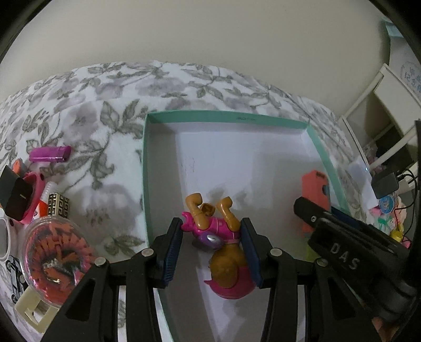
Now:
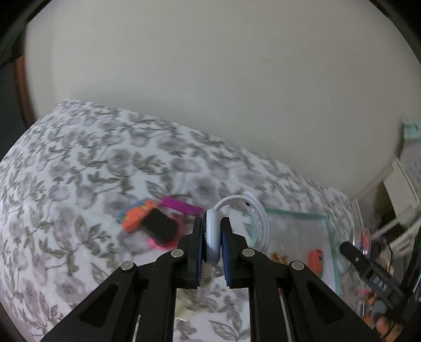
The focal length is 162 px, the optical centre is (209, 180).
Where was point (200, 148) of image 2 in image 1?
[93, 78]
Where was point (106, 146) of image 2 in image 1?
[9, 125]
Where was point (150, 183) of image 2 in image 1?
[29, 141]
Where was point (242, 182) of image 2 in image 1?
[144, 94]
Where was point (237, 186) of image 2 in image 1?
[130, 99]
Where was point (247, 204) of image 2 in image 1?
moved
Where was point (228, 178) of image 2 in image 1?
[120, 96]
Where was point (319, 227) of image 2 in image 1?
[300, 145]
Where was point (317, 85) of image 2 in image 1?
out of view
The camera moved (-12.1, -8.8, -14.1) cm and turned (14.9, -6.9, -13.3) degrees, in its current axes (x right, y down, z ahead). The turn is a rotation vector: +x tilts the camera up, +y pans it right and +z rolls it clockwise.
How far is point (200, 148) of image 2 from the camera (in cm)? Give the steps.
In image 1: (93, 78)
Lens distortion: too large to triangulate
Estimated depth ~ 40.3 cm
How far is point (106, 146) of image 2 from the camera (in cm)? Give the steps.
In image 1: (9, 125)
Lens distortion: too large to triangulate
Estimated depth ~ 33.6 cm
